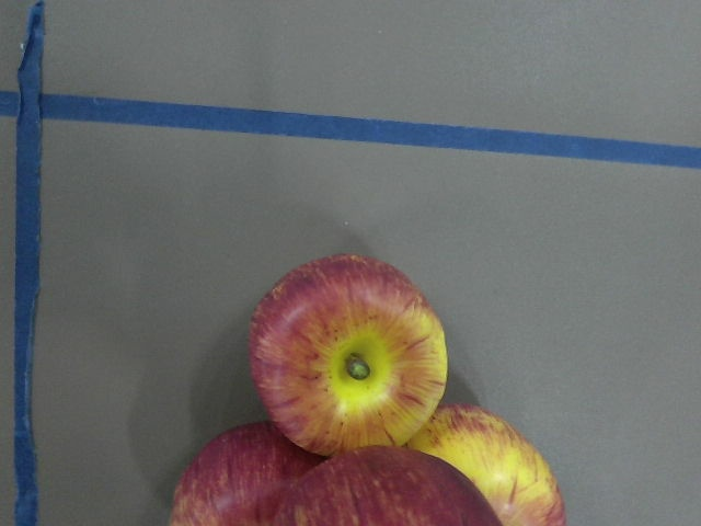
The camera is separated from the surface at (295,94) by 21 centimeters.
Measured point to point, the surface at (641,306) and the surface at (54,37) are 28 centimeters apart.
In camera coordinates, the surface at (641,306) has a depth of 23 centimeters.
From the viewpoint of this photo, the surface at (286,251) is 22 centimeters away.
